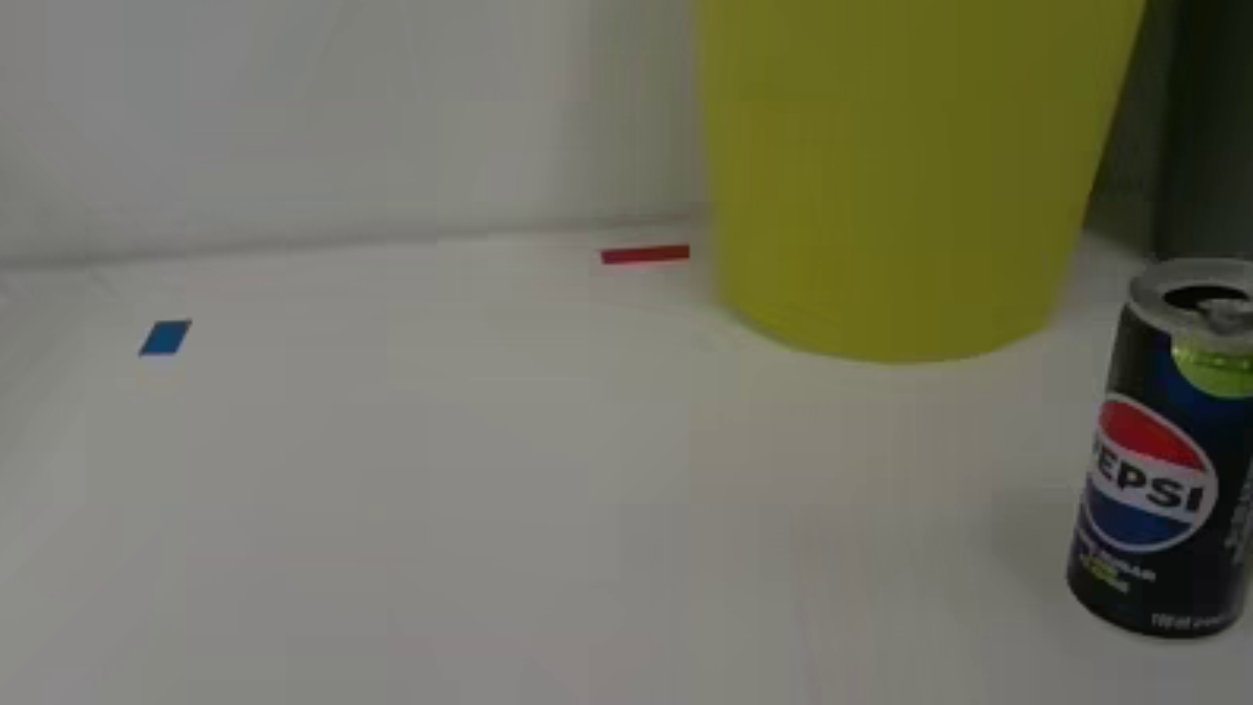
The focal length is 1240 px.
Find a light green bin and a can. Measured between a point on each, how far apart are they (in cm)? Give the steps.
Light green bin: at (933, 36), depth ≈ 44.9 cm
Can: at (1182, 489), depth ≈ 34.6 cm
Gap in the image plane ≈ 17.1 cm
Depth gap = 44.9 - 34.6 = 10.3 cm
Straight-line distance = √(gap in the image plane² + depth gap²) = √(17.1² + 10.3²) = 20.0 cm
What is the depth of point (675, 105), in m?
0.645
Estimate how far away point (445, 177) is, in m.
0.670
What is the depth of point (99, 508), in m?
0.492
